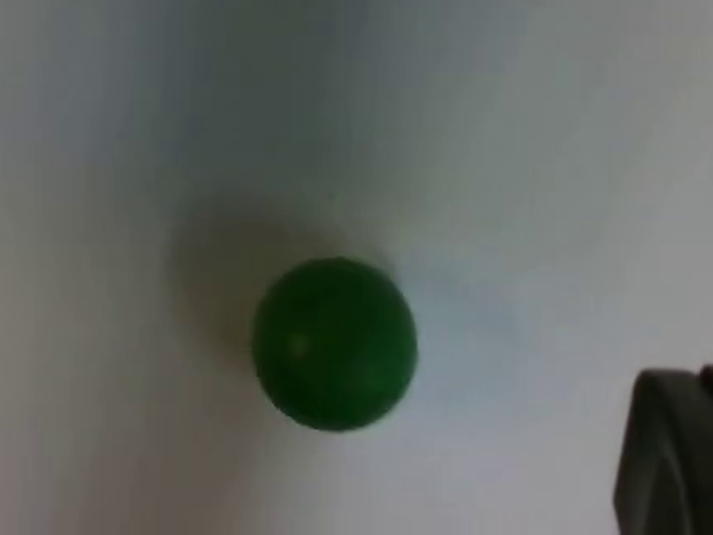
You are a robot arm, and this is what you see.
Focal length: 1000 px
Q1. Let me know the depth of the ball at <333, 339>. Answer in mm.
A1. roughly 245 mm

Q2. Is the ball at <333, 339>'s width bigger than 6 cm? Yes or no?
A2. no

